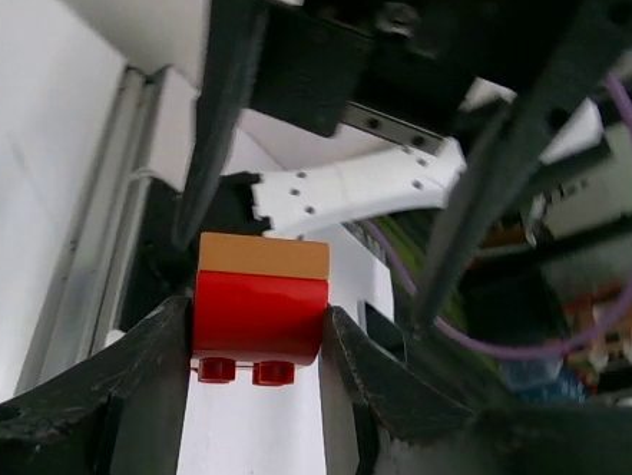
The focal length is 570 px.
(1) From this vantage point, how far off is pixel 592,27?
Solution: It's about 16.6 cm away.
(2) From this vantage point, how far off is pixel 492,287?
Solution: It's about 448.7 cm away.
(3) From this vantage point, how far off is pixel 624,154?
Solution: It's about 383.7 cm away.
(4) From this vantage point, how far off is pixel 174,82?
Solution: It's about 74.9 cm away.
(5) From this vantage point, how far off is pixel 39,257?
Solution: It's about 48.8 cm away.
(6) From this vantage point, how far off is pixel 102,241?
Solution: It's about 56.7 cm away.
